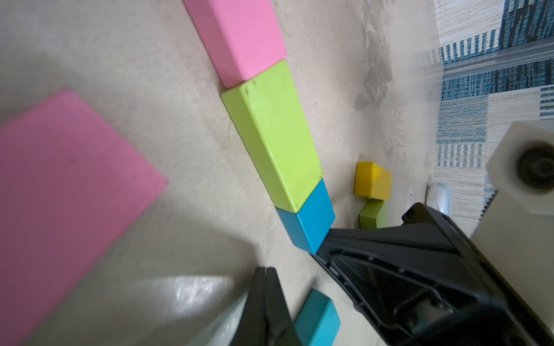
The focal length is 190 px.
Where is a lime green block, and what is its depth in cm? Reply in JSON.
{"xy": [262, 103], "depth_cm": 7.5}
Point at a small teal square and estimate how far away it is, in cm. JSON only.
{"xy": [308, 224], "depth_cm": 9.9}
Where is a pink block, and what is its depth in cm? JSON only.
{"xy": [237, 25], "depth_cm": 6.5}
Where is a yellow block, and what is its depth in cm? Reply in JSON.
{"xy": [374, 178], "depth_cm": 16.3}
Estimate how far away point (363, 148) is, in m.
0.179
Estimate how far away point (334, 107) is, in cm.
13.9
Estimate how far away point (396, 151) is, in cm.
25.5
